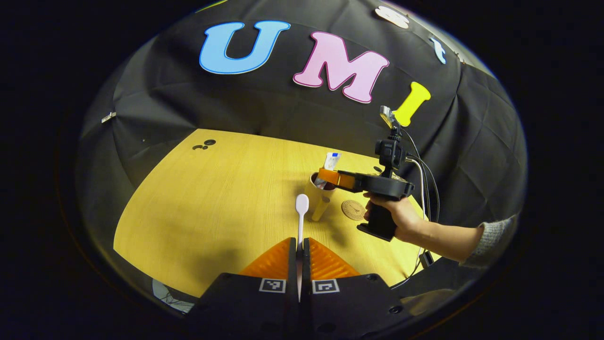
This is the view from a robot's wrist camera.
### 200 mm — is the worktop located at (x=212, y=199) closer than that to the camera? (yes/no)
no

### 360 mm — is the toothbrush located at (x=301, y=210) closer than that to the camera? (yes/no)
yes

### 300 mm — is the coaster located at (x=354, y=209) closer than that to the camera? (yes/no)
no

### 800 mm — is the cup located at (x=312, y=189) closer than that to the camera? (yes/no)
yes

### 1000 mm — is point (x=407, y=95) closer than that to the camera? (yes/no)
yes

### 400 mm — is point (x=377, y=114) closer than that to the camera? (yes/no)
no

